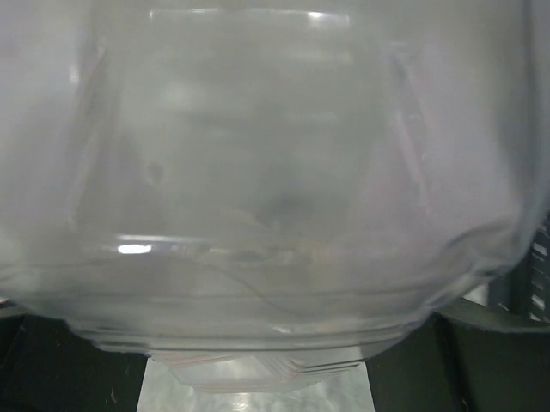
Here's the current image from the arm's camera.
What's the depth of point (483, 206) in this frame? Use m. approx. 0.27 m
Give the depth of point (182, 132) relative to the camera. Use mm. approx. 277 mm
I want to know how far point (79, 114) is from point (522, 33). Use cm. approx. 39 cm
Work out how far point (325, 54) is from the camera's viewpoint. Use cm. approx. 30 cm
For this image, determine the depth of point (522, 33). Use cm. approx. 30 cm
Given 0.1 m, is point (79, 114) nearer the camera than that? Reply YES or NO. NO
